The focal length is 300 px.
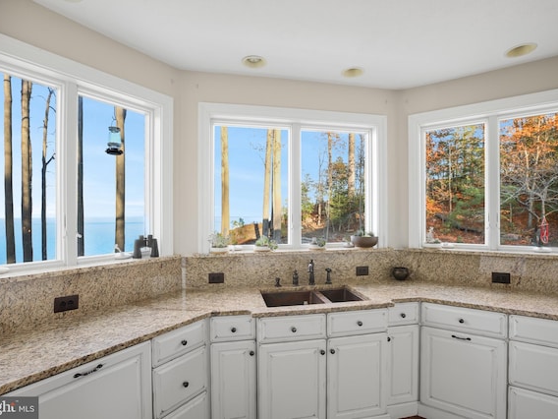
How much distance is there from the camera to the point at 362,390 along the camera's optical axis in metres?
2.18

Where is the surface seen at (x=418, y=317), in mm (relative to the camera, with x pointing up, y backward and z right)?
(-854, -2358, 1107)

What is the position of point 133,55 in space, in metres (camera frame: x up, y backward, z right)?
(1.20, -2.36, -1.13)

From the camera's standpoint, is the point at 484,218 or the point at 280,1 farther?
the point at 484,218

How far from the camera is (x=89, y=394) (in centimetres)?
144

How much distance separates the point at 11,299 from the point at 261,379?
154 cm

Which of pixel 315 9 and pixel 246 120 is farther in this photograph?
pixel 246 120

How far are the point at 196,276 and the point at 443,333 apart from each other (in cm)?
204

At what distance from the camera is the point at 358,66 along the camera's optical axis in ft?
8.59

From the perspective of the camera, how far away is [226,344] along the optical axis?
2.03 metres

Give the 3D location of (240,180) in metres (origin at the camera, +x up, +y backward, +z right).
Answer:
(0.29, -2.97, -0.38)

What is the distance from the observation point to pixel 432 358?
2313 millimetres

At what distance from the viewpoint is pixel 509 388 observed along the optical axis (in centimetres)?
202

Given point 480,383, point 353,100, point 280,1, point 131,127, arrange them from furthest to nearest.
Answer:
1. point 353,100
2. point 131,127
3. point 480,383
4. point 280,1

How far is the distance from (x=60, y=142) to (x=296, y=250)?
206 cm

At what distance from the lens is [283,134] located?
304cm

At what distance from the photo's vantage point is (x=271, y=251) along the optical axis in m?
2.81

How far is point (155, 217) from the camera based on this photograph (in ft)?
8.49

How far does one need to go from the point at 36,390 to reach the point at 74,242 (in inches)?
41.6

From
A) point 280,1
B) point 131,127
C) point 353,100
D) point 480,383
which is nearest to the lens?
point 280,1

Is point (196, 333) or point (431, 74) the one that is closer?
point (196, 333)

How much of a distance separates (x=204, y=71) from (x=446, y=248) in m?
2.83

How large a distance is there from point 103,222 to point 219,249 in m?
0.93
